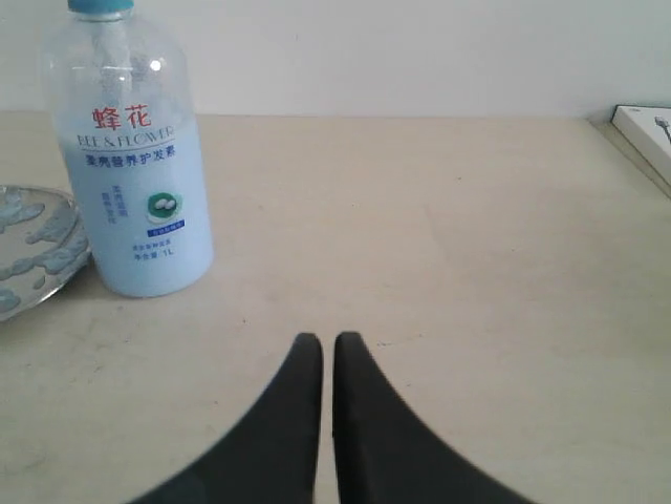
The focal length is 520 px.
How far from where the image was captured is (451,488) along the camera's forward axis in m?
0.062

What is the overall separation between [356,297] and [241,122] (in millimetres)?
357

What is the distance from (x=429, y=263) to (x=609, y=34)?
0.404m

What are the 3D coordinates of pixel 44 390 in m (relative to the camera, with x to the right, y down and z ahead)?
(-0.177, 0.097, 0.319)

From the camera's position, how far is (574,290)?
404mm

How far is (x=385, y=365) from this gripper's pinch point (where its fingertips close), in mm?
227

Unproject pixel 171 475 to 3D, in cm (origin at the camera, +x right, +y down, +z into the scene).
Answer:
(-8.6, 12.9, 27.6)

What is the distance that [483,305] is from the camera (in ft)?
1.273

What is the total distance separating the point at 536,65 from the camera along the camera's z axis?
2.097 feet

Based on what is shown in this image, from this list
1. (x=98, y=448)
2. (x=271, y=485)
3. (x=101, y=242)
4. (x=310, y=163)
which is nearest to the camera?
(x=271, y=485)

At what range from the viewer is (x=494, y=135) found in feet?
2.093

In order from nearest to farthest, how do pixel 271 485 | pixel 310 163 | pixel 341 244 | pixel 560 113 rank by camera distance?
1. pixel 271 485
2. pixel 341 244
3. pixel 310 163
4. pixel 560 113

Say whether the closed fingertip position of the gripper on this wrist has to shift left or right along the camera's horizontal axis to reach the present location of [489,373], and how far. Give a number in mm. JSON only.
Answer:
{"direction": "right", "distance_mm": 101}

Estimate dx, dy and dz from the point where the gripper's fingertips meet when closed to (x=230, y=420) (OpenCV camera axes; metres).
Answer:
(-0.060, 0.078, 0.182)

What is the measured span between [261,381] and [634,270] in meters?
0.314

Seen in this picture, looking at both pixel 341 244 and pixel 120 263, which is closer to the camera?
pixel 120 263

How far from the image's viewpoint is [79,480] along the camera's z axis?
0.272m

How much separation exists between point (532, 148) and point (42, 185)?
1.749 ft

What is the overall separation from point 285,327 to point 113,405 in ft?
0.384

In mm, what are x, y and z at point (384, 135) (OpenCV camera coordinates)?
(61, -116, 633)

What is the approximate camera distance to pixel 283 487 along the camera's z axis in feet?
0.200

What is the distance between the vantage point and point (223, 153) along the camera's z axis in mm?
586

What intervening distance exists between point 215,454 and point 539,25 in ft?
2.147

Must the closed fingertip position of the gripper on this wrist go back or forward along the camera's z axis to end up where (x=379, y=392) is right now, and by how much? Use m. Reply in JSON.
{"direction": "back", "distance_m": 0.031}

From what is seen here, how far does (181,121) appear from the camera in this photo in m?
0.335

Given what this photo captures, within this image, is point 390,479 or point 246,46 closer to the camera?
point 390,479
